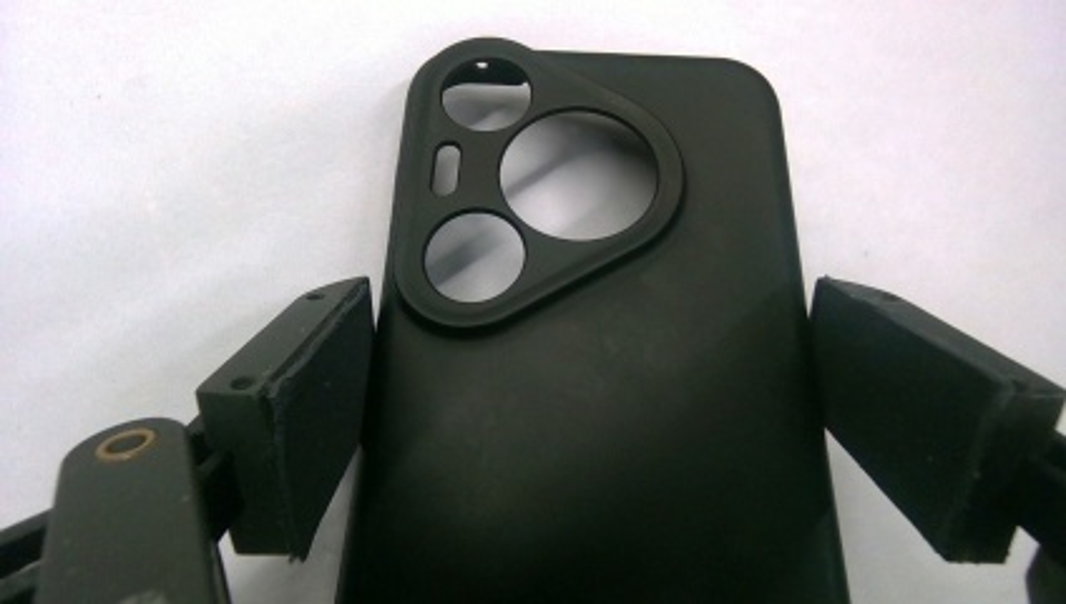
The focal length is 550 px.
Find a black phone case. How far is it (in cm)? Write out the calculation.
Location: (594, 469)
Edge pixels: (380, 320), (804, 323)
Apparent size = sqrt((804 - 380)**2 + (323 - 320)**2) = 424 px
True size ~ 6.8 cm
Distance = focal length * true size / apparent size = 550 * 6.8 / 424 = 8.8 cm
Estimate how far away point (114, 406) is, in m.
0.097
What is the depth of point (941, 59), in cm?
14.4
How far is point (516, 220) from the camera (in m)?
0.093
